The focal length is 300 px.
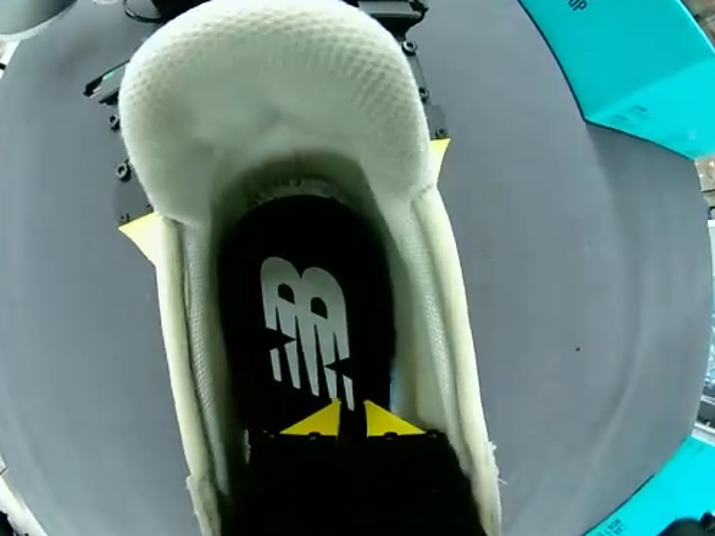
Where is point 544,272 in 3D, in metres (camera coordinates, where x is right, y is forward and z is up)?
(0.110, 0.154, -0.001)

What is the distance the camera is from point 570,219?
0.158 meters

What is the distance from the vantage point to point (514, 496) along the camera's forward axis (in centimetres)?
14.9

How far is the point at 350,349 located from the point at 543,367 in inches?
5.06

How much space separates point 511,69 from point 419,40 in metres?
0.068

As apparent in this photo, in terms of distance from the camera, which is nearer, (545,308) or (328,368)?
(328,368)

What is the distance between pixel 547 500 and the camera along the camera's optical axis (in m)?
0.152

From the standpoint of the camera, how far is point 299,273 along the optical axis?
0.103 meters

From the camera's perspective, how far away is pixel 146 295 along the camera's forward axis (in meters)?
0.131

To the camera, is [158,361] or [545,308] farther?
[545,308]

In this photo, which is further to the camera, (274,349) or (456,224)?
(456,224)

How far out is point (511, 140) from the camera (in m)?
0.155

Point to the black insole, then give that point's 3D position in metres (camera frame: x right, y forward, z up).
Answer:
(305, 299), at (-0.018, 0.103, -0.011)

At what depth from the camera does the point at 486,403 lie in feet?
0.485

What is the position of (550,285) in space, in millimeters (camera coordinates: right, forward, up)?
(115, 154, -8)

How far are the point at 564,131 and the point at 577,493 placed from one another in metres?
0.300

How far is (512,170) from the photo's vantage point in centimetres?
15.4
